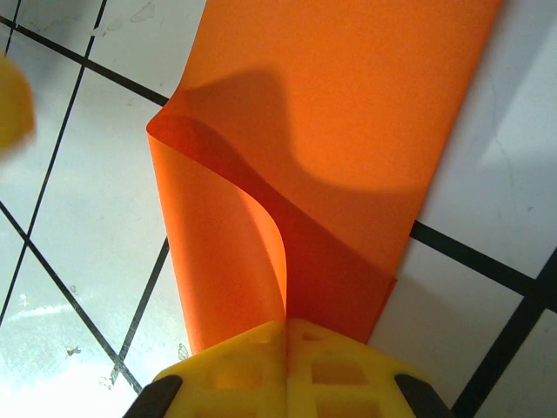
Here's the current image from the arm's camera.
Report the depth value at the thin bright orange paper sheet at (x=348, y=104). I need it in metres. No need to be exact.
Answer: 0.09 m
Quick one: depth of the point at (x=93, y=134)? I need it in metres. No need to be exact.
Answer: 0.16 m
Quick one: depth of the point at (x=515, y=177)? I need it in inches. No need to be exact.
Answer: 3 in
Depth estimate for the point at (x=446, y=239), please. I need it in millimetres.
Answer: 77 mm
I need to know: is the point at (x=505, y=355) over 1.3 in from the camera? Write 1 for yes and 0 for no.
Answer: 1
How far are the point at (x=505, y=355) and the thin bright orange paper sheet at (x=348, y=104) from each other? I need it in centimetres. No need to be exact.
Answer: 7 cm
